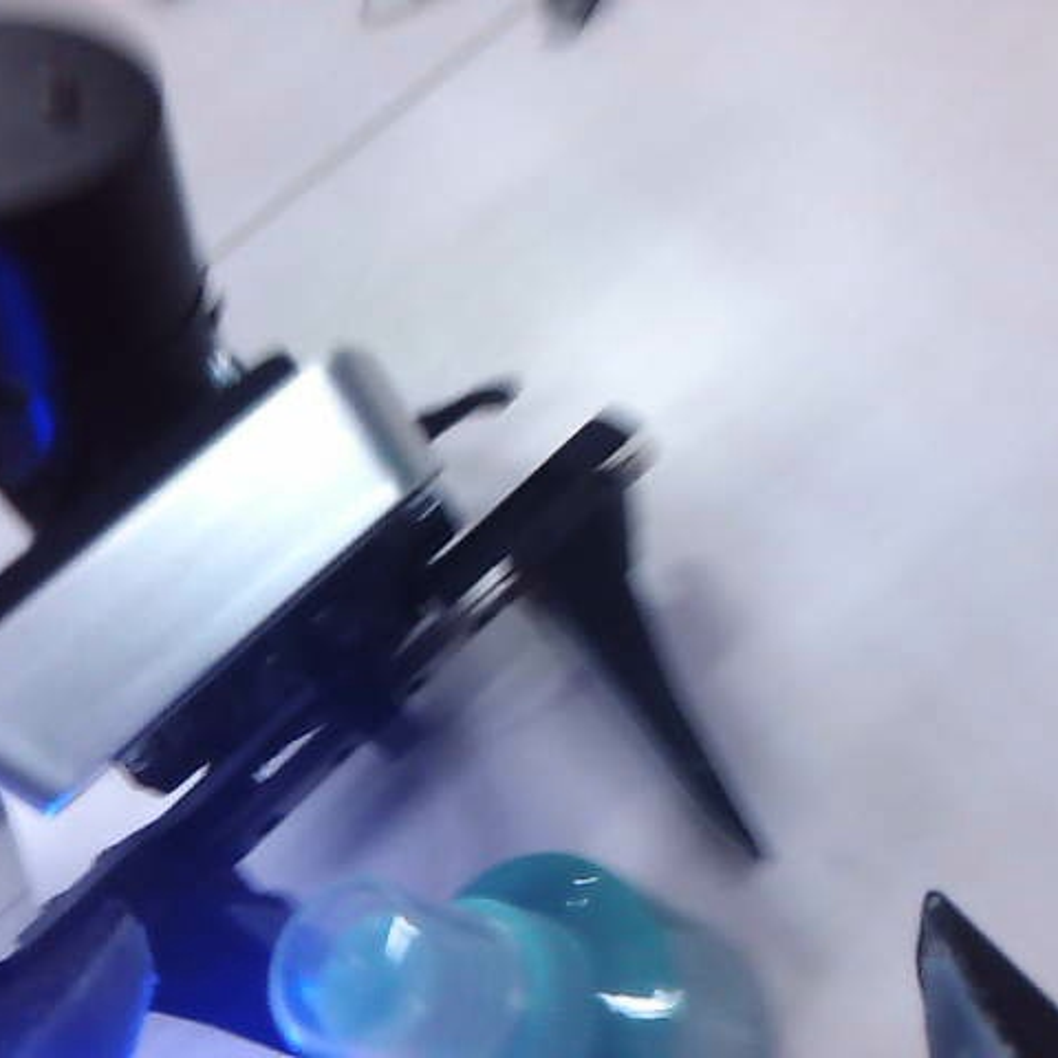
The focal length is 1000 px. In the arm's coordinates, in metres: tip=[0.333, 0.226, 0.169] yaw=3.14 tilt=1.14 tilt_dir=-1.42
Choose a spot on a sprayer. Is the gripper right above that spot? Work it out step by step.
Sprayer: at (631, 970)
Spot straight below the gripper: (796, 1054)
Gap right in the image ≈ -0.012 m
Gap up in the image ≈ 0.006 m
Image right, in the arm's axes = (cos(yaw), sin(yaw)) = (cos(3.14), sin(3.14)) = (-1.000, 0.002)
Image up, in the arm's axes = (-sin(yaw), cos(yaw)) = (-0.002, -1.000)
Move = gap right × image right + gap up × image up = -0.012 × (-1.000, 0.002) + 0.006 × (-0.002, -1.000) = (0.012, -0.006) m
Goal = tip + move = (0.333, 0.226) + (0.012, -0.006) = (0.345, 0.220) m
Length of the move = √(0.012² + (-0.006)²) = 0.013 m
Lined up (within 0.02 m)? 0.013 < 0.02, so yes
